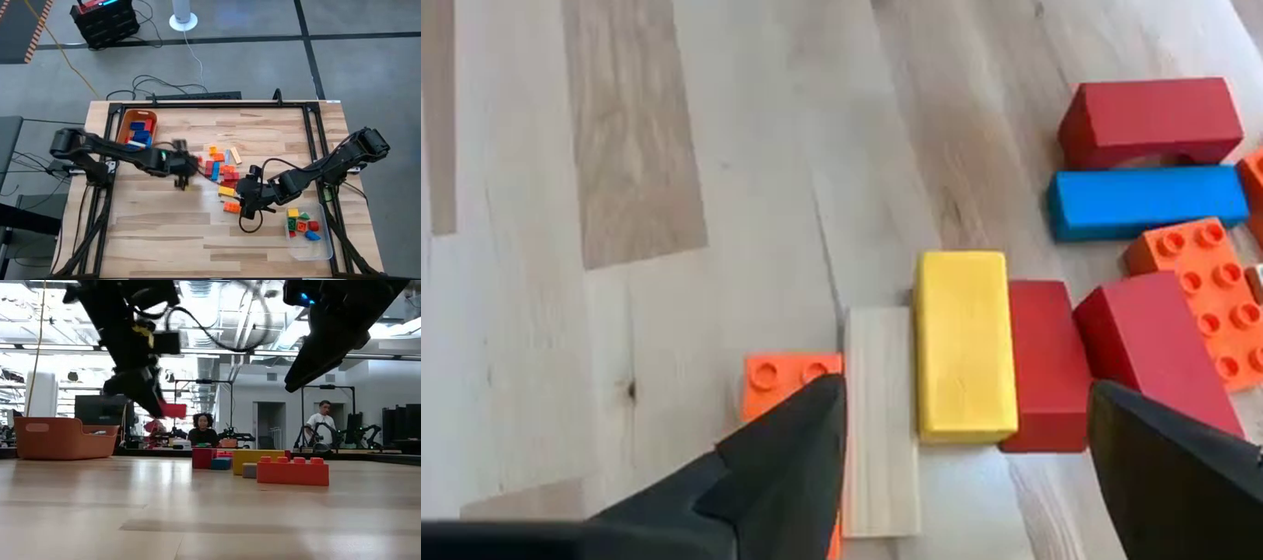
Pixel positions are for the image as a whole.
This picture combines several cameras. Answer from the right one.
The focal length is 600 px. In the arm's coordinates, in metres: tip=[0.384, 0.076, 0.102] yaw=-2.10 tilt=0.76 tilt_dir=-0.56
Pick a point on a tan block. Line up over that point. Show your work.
Tan block: at (880, 417)
Spot straight below the gripper: (935, 474)
Error right in the picture: about -0.019 m
Error up in the picture: about 0.016 m
Picture right, in the arm's axes = (cos(yaw), sin(yaw)) = (cos(-2.10), sin(-2.10)) = (-0.505, -0.863)
Picture up, in the arm's axes = (-sin(yaw), cos(yaw)) = (0.863, -0.505)
Move = error right * picture right + error up * picture up = -0.019 * (-0.505, -0.863) + 0.016 * (0.863, -0.505) = (0.023, 0.008) m
Goal = tip + move = (0.384, 0.076) + (0.023, 0.008) = (0.407, 0.084) m
Length of the move = sqrt(0.023^2 + 0.008^2) = 0.024 m
Already lined up (within 0.02 m)? 0.024 >= 0.02, so no
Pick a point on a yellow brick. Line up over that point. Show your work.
Yellow brick: at (963, 341)
Spot straight below the gripper: (935, 474)
Error right in the picture: about 0.007 m
Error up in the picture: about 0.037 m
Picture right, in the arm's axes = (cos(yaw), sin(yaw)) = (cos(-2.10), sin(-2.10)) = (-0.505, -0.863)
Picture up, in the arm's axes = (-sin(yaw), cos(yaw)) = (0.863, -0.505)
Move = error right * picture right + error up * picture up = 0.007 * (-0.505, -0.863) + 0.037 * (0.863, -0.505) = (0.028, -0.025) m
Goal = tip + move = (0.384, 0.076) + (0.028, -0.025) = (0.412, 0.051) m
Length of the move = sqrt(0.028^2 + (-0.025)^2) = 0.038 m
Already lined up (within 0.02 m)? 0.038 >= 0.02, so no
